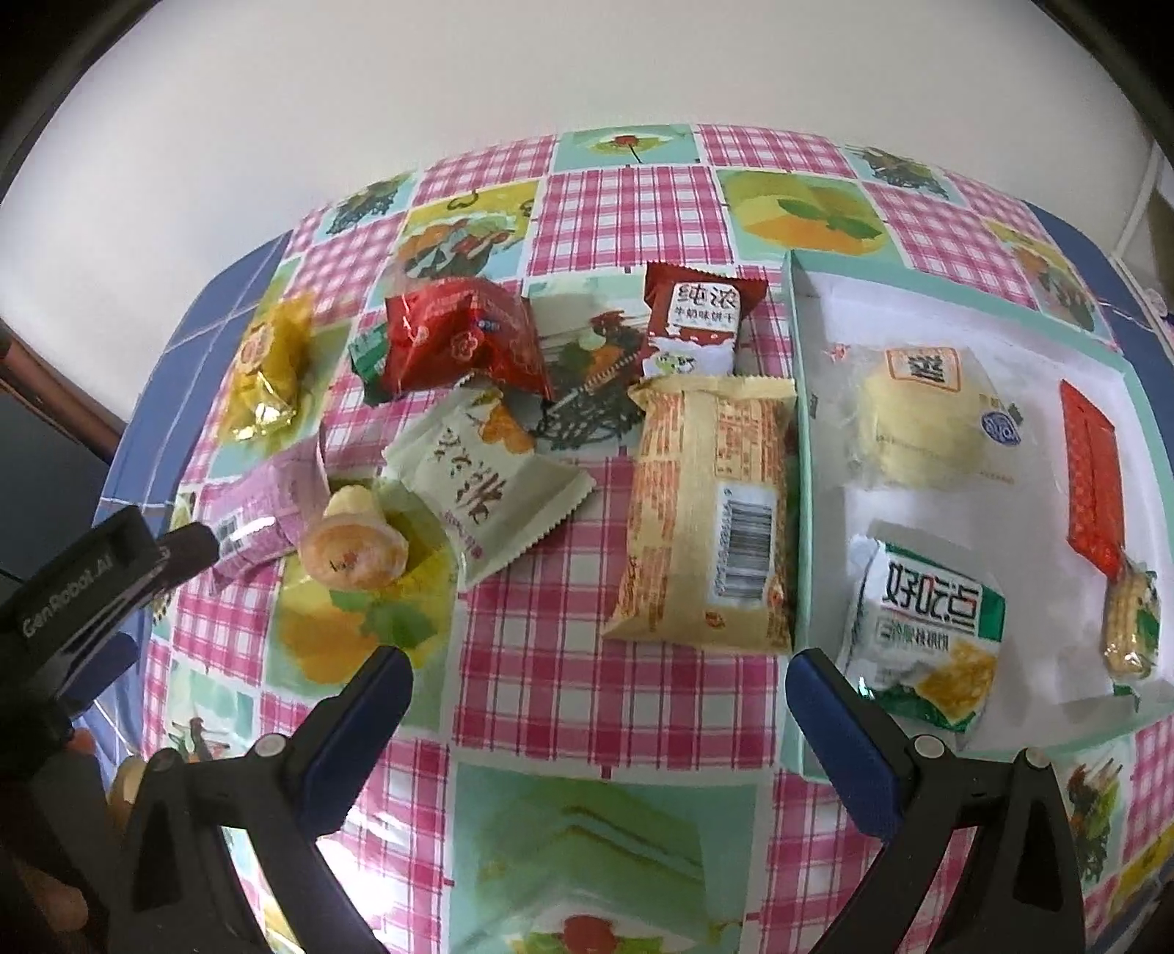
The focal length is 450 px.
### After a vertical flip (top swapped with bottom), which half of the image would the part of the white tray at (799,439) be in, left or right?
right

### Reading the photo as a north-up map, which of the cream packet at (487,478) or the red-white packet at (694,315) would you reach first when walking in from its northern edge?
the red-white packet

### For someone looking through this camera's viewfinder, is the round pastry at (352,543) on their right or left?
left

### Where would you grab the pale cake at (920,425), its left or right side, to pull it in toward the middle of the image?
left

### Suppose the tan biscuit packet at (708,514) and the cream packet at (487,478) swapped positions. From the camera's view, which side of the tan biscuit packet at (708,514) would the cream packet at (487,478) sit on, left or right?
right

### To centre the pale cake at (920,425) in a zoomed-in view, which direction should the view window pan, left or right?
right

